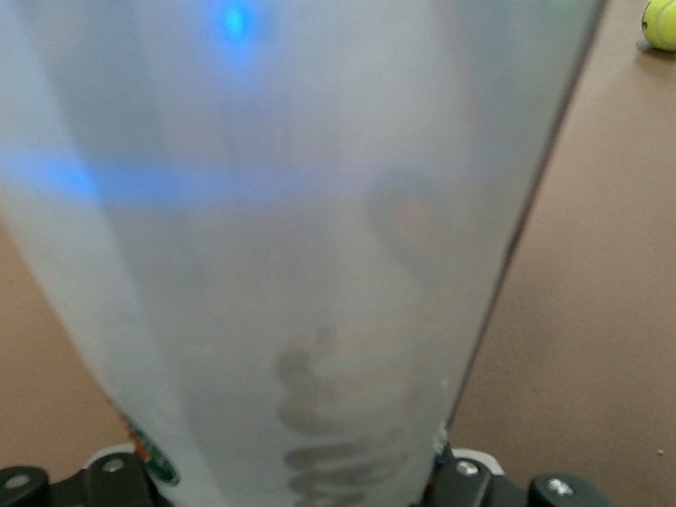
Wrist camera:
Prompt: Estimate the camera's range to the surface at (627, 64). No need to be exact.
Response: around 0.49 m

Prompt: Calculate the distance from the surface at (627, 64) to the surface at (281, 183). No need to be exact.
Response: around 0.55 m

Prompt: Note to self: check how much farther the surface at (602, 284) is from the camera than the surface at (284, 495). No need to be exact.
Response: around 0.16 m

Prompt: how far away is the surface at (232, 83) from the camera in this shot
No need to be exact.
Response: around 0.07 m

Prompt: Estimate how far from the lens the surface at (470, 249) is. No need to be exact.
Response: around 0.16 m

